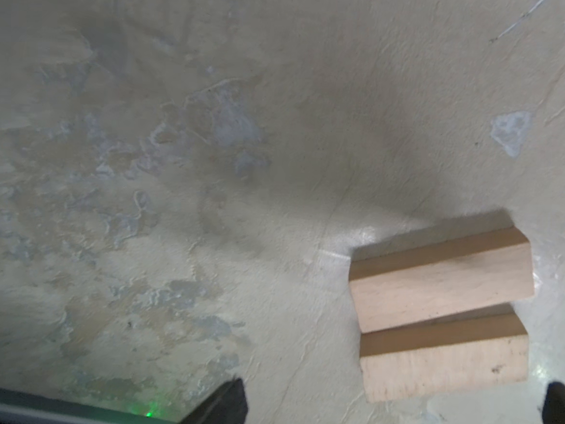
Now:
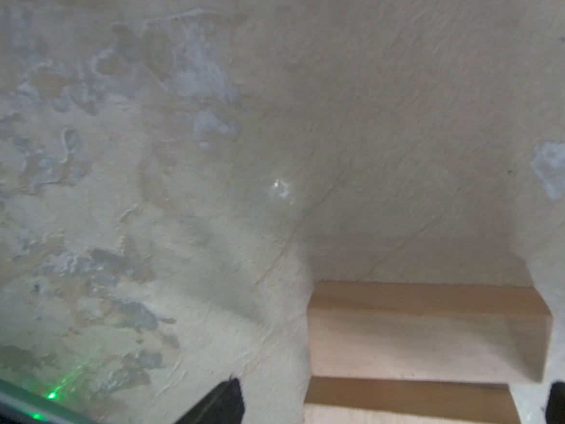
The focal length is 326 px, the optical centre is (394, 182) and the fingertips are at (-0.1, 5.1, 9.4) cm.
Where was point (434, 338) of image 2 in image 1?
[447, 280]
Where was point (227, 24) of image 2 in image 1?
[248, 86]
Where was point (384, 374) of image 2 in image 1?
[416, 318]
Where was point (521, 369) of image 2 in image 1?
[517, 287]
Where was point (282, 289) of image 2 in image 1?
[324, 276]
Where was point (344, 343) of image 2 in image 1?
[381, 302]
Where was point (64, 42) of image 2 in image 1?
[128, 127]
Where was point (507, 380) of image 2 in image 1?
[508, 299]
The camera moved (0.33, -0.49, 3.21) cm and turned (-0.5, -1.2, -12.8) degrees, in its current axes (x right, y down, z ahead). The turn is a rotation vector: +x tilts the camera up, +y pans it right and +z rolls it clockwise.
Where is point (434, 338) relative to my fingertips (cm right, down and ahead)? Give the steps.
In image 1: (447, 280)
Lens distortion: small
Corrected for the turn = (447, 280) rotated by (0.5, 1.2, 12.8) degrees = (431, 287)
Shift in y = 287 - 338 = -51 px
Pixels from centre = 287 - 182 = 105 px
Depth = (focal length × move down - pixels from centre × move ahead) / shift = (326 × (-0.49) - 105 × 3.21) / (-51) = (-159.74 - 337.05) / (-51) = -496.79 / (-51) = 9.7 cm
Right of the camera ≈ 1.2 cm
Down from the camera ≈ 4.4 cm
Offset = (right, down, depth) - fingertips = (1.2, 4.4, 9.7) - (-0.1, 5.1, 9.4) = (1.3, -0.7, 0.3) cm
Between the fingers? maybe
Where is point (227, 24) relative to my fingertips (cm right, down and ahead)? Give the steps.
In image 1: (248, 86)
Lens distortion: small
Corrected for the turn = (248, 86) rotated by (0.5, 1.2, 12.8) degrees = (281, 55)
Shift in x = 281 - 227 = 54 px
Pixels from centre = 281 - 394 = -113 px
Depth = (focal length × move right - pixels from centre × move ahead) / shift = (326 × 0.33 - (-113) × 3.21) / 54 = (107.58 - (-362.73)) / 54 = 470.31 / 54 = 8.7 cm
Right of the camera ≈ -4.5 cm
Down from the camera ≈ -3.9 cm
Offset = (right, down, depth) - fingertips = (-4.5, -3.9, 8.7) - (-0.1, 5.1, 9.4) = (-4.4, -9.0, -0.7) cm
Between the fingers? no
